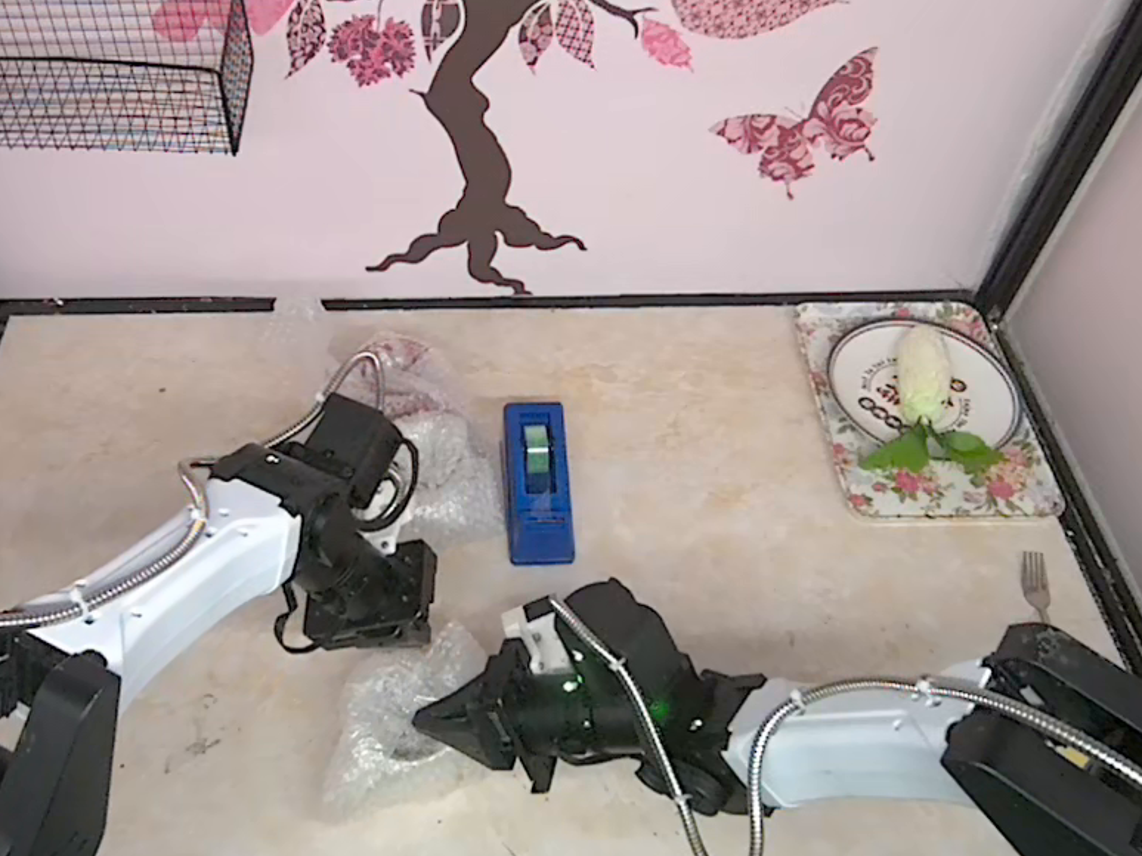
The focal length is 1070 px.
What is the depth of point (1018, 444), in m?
1.09
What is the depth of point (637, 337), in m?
1.21
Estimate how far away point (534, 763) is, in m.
0.78
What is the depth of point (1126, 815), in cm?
46.4
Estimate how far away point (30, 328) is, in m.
1.23
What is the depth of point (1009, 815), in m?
0.47
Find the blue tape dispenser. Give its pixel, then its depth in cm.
(541, 493), 100.1 cm
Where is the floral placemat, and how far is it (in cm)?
(929, 417), 108.7 cm
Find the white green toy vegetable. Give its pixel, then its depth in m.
(922, 354), 1.126 m
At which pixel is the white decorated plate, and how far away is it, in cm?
(984, 395), 113.1 cm
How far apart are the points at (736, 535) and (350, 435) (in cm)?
47.4
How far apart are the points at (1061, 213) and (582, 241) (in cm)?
50.9
